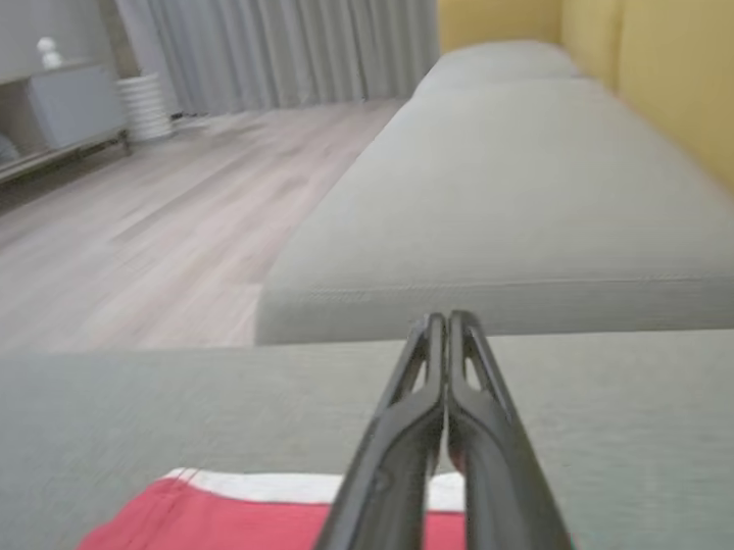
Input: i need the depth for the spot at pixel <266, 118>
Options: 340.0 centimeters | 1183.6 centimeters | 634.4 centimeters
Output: 340.0 centimeters
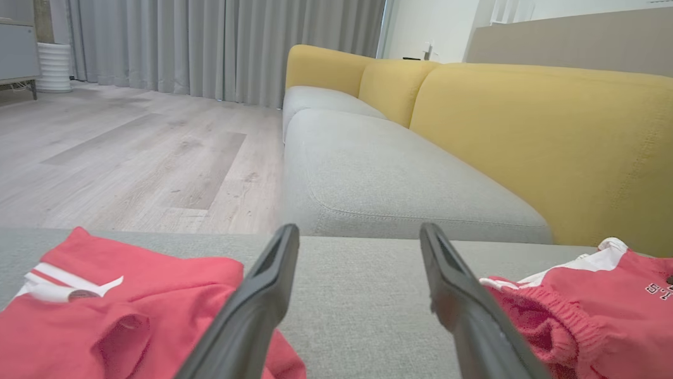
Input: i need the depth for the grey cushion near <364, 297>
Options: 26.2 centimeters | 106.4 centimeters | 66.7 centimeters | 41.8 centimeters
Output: 26.2 centimeters
